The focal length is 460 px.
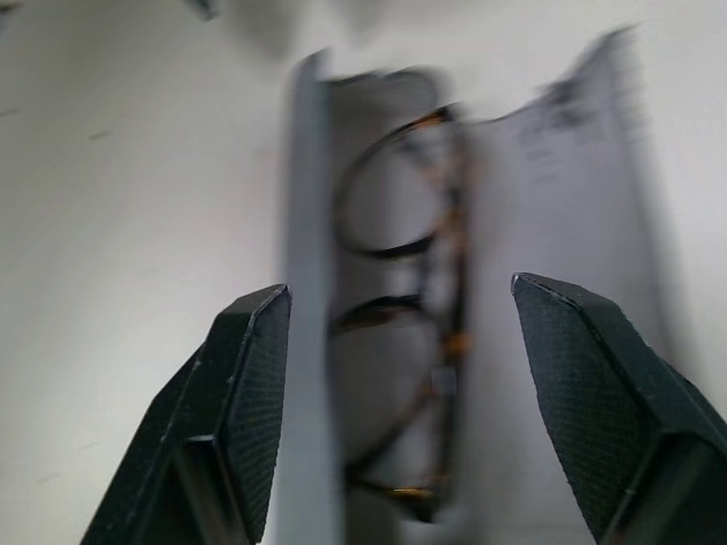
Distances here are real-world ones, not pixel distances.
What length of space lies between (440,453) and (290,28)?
7.06 inches

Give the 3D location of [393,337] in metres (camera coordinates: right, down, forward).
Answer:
(0.009, 0.021, 0.144)

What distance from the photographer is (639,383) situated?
0.203 ft

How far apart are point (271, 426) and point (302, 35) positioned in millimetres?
174

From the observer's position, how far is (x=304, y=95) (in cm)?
18.2

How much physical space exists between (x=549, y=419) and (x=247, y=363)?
0.06 meters

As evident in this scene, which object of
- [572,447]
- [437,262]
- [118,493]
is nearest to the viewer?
[118,493]

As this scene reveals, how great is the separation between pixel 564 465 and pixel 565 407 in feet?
0.04

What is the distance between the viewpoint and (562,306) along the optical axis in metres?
0.08

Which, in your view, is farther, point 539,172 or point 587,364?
point 539,172

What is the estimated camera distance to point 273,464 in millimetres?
79

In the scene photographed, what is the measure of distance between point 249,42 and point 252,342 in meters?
0.17

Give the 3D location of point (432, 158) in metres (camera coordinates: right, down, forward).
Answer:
(0.026, -0.042, 0.169)

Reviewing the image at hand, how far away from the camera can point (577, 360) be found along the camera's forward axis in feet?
0.24

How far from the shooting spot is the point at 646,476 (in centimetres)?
5.9

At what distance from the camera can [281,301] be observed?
0.301ft

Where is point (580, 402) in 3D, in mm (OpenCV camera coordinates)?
(35, 21, 73)

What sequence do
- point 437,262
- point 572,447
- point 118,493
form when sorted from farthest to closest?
point 437,262
point 572,447
point 118,493

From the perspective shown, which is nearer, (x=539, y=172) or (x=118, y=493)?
(x=118, y=493)

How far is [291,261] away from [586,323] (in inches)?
3.97

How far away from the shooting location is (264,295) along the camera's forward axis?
88 mm

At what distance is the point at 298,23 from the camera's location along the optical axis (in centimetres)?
19.7

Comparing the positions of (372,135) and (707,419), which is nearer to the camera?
(707,419)
